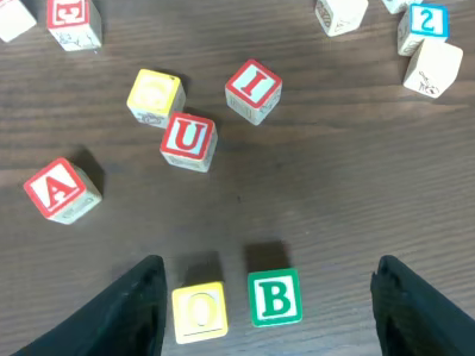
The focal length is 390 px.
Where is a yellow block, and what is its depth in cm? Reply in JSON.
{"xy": [197, 300], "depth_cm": 22.6}
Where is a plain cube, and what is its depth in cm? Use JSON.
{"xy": [342, 0], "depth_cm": 30.0}
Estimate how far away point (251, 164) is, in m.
0.285
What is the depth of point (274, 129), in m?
0.295
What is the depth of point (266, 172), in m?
0.284
